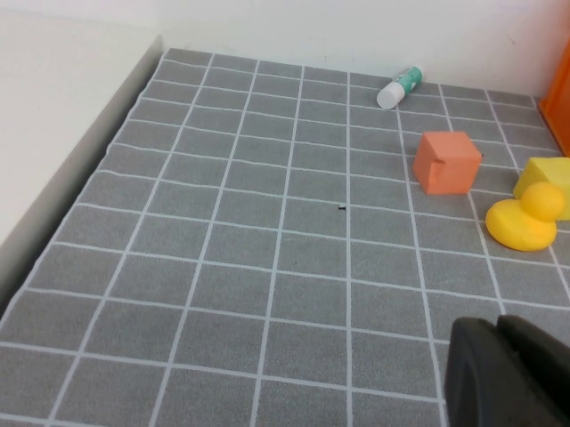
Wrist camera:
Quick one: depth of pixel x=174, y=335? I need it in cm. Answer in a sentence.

Seen from the camera, pixel x=174, y=335 lies at a depth of 30.4 centimetres.

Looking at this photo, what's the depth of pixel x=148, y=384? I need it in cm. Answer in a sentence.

The distance between the camera and pixel x=148, y=384 comes out to 27.9 centimetres.

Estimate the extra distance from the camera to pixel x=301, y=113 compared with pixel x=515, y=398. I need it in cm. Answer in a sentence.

Pixel x=301, y=113 is more remote from the camera than pixel x=515, y=398 by 42.7 centimetres.

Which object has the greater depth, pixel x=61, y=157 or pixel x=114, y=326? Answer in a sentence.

When pixel x=61, y=157 and pixel x=114, y=326 are compared by camera distance, the farther is pixel x=61, y=157.

